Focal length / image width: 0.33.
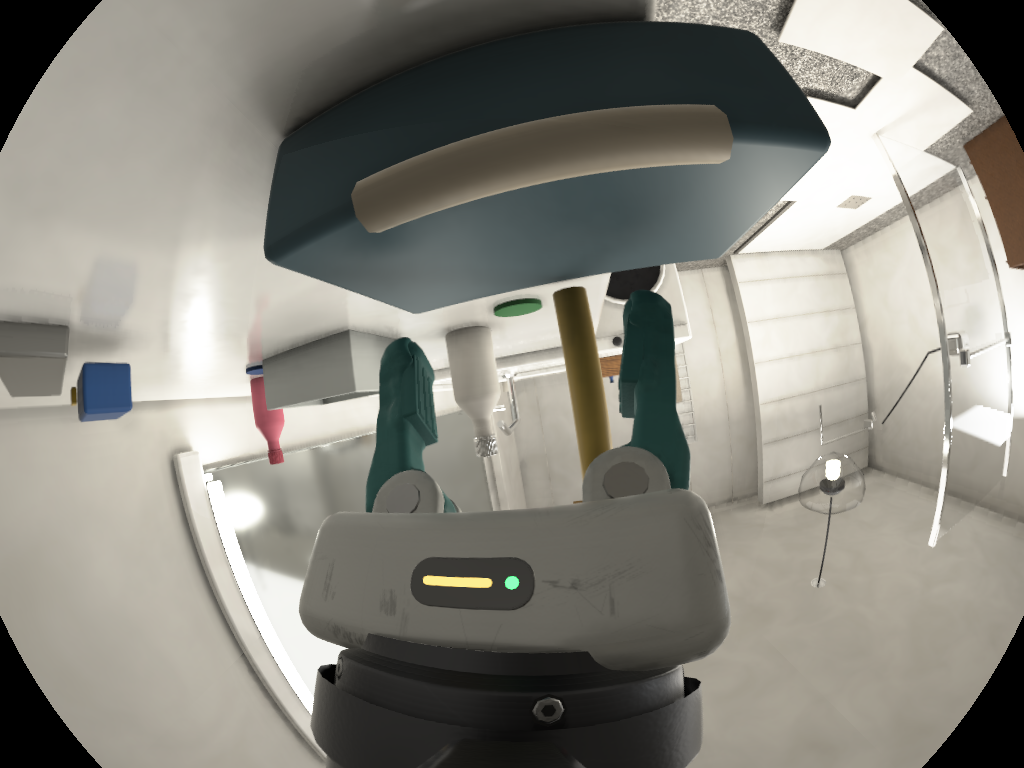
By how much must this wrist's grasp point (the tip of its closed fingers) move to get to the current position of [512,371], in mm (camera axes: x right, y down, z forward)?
(-1, -44, 1538)

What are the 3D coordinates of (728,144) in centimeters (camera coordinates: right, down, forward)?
(3.8, -4.2, 4.0)

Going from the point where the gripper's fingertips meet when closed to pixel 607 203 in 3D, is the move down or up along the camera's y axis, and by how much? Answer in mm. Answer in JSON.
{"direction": "up", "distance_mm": 31}

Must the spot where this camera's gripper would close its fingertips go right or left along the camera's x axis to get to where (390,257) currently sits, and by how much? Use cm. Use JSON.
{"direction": "left", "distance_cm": 4.0}

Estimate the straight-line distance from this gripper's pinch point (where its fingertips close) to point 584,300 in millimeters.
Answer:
43

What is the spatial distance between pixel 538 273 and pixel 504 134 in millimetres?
89

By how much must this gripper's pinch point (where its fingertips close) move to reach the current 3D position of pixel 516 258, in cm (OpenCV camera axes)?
(-0.2, -2.7, -0.8)

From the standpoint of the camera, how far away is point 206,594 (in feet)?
1.494

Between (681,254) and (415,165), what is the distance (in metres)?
0.119

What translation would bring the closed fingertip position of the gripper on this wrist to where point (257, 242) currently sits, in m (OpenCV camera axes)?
(-0.135, -0.055, 0.008)

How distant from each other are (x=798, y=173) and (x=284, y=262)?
5.79 inches

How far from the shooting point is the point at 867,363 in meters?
2.333

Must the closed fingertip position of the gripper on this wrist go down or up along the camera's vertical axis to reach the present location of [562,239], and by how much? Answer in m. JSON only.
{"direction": "up", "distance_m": 0.029}

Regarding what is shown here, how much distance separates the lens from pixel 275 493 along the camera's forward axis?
0.761 m

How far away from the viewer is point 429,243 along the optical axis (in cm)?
9.0

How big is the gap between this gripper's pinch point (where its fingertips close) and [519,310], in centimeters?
26.9

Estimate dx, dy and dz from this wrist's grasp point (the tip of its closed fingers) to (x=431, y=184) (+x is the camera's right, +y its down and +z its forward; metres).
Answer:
(-0.017, -0.017, -0.072)

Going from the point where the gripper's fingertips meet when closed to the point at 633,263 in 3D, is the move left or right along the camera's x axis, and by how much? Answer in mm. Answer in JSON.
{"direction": "right", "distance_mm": 49}

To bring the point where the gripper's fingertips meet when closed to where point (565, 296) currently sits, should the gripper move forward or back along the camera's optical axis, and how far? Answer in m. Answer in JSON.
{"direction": "forward", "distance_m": 0.024}

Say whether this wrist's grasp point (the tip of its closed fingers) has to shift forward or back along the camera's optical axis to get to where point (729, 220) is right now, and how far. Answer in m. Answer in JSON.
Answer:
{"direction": "back", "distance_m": 0.030}
